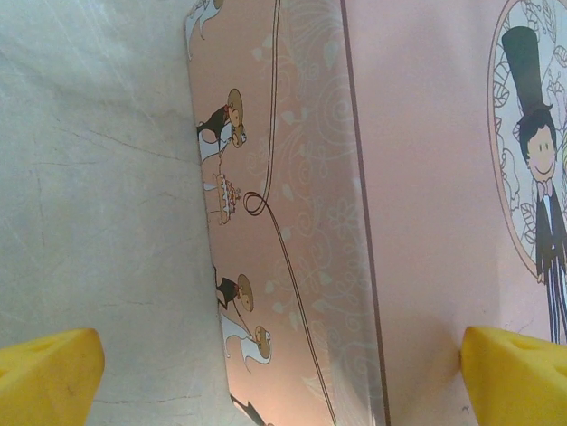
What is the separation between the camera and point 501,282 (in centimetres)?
10.7

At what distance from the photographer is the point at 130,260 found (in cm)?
12.7

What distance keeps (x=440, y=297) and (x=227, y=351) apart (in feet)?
0.29

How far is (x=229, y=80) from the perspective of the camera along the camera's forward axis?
0.383 ft

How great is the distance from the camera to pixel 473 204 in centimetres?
10.0

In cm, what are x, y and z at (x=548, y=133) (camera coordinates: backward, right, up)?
(-13.2, 9.8, 2.9)

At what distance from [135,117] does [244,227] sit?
6.0 centimetres

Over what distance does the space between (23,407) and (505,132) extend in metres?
0.14

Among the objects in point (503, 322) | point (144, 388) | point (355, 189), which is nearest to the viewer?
point (355, 189)

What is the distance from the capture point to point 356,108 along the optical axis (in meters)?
0.08

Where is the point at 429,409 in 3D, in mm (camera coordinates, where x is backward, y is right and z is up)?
(-85, 35, -47)

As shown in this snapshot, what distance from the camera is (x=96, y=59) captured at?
123 millimetres

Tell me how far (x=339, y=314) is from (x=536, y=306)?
0.266ft

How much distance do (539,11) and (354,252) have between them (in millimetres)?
122

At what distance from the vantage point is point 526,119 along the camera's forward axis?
0.12 meters

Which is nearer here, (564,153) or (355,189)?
(355,189)

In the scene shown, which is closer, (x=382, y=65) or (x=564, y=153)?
(x=382, y=65)

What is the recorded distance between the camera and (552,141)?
133mm

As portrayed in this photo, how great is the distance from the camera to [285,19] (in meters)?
0.09

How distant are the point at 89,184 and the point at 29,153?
20 millimetres

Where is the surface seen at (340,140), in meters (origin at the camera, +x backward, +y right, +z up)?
(-0.077, 0.012, 0.016)

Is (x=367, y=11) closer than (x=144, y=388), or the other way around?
(x=367, y=11)

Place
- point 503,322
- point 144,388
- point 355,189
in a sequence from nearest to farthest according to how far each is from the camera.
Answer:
point 355,189, point 503,322, point 144,388
